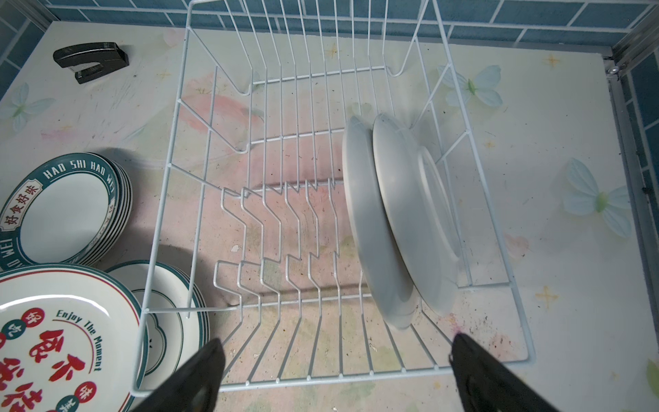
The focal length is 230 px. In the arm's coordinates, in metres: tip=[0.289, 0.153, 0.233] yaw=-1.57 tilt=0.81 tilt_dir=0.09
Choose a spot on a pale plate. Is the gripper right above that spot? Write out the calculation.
Pale plate: pixel (392, 288)
Going straight down, the gripper lands at: (347, 316)
Error right in the picture ~ 0.037 m
Error up in the picture ~ 0.025 m
Picture right, in the arm's axes = (cos(yaw), sin(yaw)) = (cos(-1.57), sin(-1.57)) = (0.001, -1.000)
Picture up, in the arm's axes = (-sin(yaw), cos(yaw)) = (1.000, 0.001)
Move = error right * picture right + error up * picture up = 0.037 * (0.001, -1.000) + 0.025 * (1.000, 0.001) = (0.025, -0.037) m
Goal = tip + move = (0.289, 0.153) + (0.025, -0.037) = (0.314, 0.116) m
Length of the move = sqrt(0.025**2 + (-0.037)**2) = 0.045 m
Lined up (within 0.02 m)? 0.045 >= 0.02, so no
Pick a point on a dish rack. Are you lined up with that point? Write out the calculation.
Dish rack: pixel (293, 304)
Going straight down, the gripper lands at: (347, 316)
Error right in the picture ~ -0.073 m
Error up in the picture ~ 0.015 m
Picture right, in the arm's axes = (cos(yaw), sin(yaw)) = (cos(-1.57), sin(-1.57)) = (0.001, -1.000)
Picture up, in the arm's axes = (-sin(yaw), cos(yaw)) = (1.000, 0.001)
Move = error right * picture right + error up * picture up = -0.073 * (0.001, -1.000) + 0.015 * (1.000, 0.001) = (0.015, 0.073) m
Goal = tip + move = (0.289, 0.153) + (0.015, 0.073) = (0.304, 0.226) m
Length of the move = sqrt(0.015**2 + 0.073**2) = 0.075 m
Lined up (within 0.02 m)? 0.075 >= 0.02, so no
